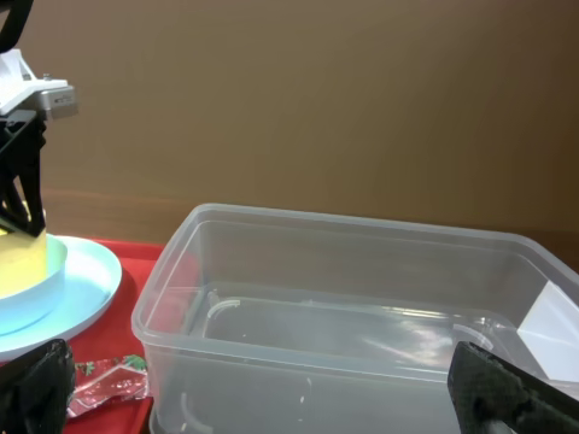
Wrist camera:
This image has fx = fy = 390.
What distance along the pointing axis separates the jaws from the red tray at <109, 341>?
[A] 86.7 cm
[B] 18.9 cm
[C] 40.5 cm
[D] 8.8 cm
[B] 18.9 cm
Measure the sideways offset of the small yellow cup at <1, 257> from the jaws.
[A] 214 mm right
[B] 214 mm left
[B] 214 mm left
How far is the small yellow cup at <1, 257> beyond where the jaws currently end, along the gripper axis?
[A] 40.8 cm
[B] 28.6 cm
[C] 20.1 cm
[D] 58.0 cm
[C] 20.1 cm
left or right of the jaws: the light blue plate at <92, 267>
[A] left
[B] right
[A] left
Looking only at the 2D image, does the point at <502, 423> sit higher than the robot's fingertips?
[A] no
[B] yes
[A] no
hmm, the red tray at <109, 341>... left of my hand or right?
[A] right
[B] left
[B] left
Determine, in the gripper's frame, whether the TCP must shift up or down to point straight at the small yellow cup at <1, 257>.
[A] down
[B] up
[A] down
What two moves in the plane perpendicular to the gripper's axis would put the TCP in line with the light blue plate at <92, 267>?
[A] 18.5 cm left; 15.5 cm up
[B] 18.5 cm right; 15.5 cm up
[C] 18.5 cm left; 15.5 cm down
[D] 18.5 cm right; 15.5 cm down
[C] 18.5 cm left; 15.5 cm down
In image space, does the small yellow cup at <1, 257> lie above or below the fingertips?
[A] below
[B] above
[B] above
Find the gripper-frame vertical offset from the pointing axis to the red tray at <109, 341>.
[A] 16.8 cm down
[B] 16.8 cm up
[A] 16.8 cm down
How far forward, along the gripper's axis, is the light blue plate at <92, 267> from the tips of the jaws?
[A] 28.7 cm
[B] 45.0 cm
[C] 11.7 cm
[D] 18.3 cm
[A] 28.7 cm
